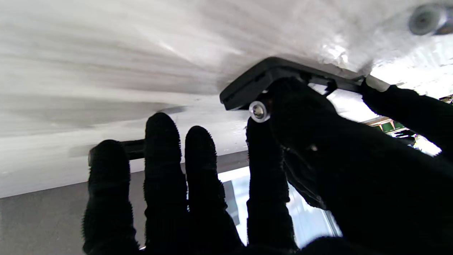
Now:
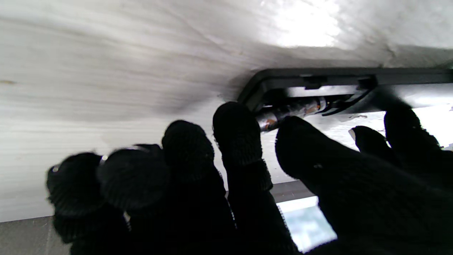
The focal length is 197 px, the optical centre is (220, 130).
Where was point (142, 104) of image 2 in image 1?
[121, 108]
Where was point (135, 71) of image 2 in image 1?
[119, 86]
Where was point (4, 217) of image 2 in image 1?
out of view
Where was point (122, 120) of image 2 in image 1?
[97, 120]
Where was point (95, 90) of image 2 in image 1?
[74, 101]
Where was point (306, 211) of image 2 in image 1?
hidden
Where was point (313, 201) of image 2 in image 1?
hidden
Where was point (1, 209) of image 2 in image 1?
out of view
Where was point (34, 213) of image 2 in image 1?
out of view
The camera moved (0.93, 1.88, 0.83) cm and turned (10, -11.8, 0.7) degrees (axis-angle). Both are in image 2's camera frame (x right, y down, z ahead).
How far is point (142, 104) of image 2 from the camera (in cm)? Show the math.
Match in image 1: (121, 108)
Lens distortion: small
Corrected for the turn = (121, 108) rotated by (-10, 11.8, -0.7) degrees = (168, 144)
Parallax in y = 144 - 104 = 40 px
Pixels from centre = 144 - 130 = 14 px
Depth = (focal length · move down - pixels from centre · move ahead) / parallax = (197 · 1.88 - 14 · 0.83) / 40 = (370.36 - 11.62) / 40 = 358.74 / 40 = 9.0 cm
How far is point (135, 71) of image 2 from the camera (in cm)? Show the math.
Match in image 1: (119, 86)
Lens distortion: small
Corrected for the turn = (119, 86) rotated by (-10, 11.8, -0.7) degrees = (167, 124)
Parallax in y = 124 - 71 = 53 px
Pixels from centre = 124 - 130 = -6 px
Depth = (focal length · move down - pixels from centre · move ahead) / parallax = (197 · 1.88 - (-6) · 0.83) / 53 = (370.36 - (-4.98)) / 53 = 375.34 / 53 = 7.1 cm
